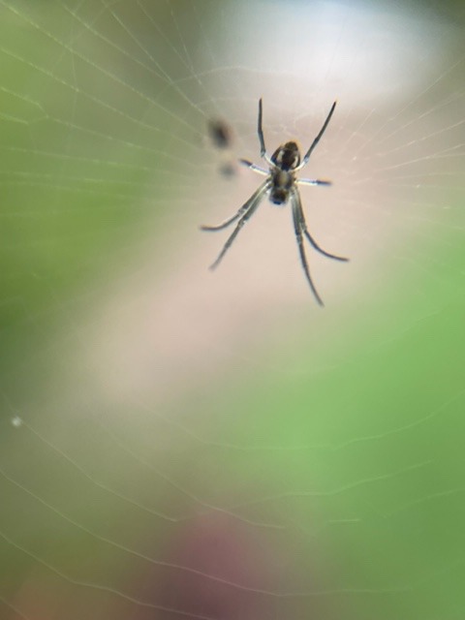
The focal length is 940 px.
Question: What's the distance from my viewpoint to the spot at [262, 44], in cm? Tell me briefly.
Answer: 10.6 centimetres or so.

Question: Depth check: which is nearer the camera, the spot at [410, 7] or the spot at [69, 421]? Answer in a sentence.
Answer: The spot at [69, 421] sits closer.

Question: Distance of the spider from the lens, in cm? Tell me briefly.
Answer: About 9.0 centimetres from the camera.

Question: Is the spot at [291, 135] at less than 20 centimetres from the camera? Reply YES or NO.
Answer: YES

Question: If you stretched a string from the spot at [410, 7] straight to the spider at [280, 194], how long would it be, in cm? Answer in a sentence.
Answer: That's roughly 4.0 centimetres.

